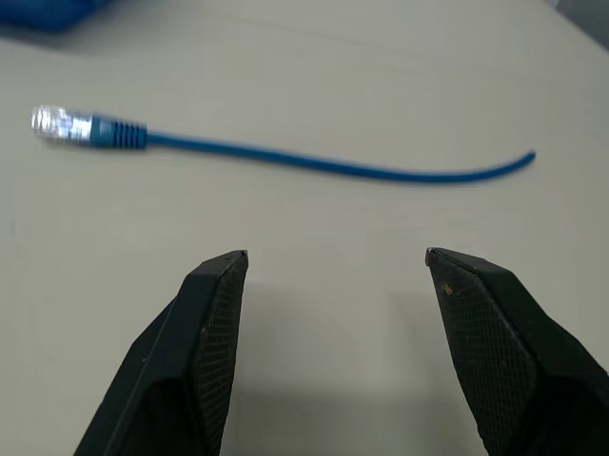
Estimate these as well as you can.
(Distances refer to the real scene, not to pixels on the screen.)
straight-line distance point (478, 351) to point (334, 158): 11.8 centimetres
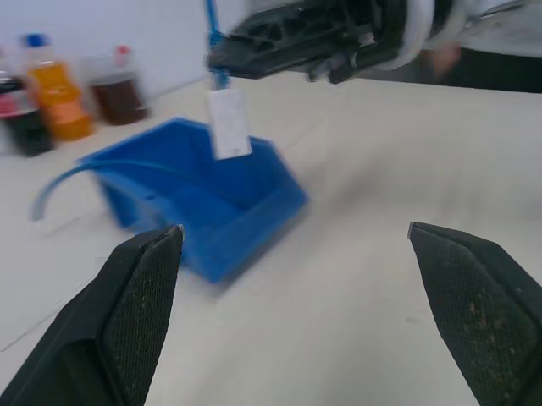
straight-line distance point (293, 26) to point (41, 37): 55.8 centimetres
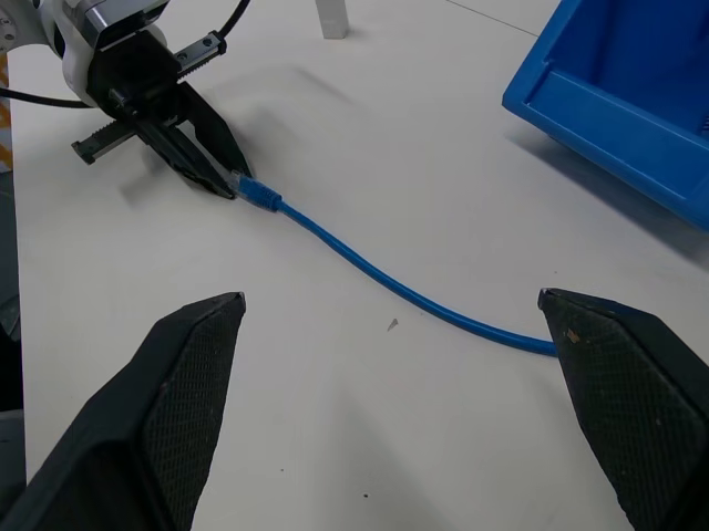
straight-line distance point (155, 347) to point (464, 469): 12.4 centimetres
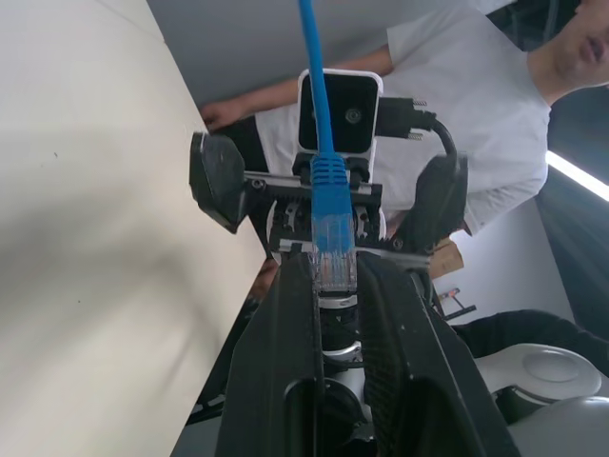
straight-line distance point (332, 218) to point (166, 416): 23.5 centimetres
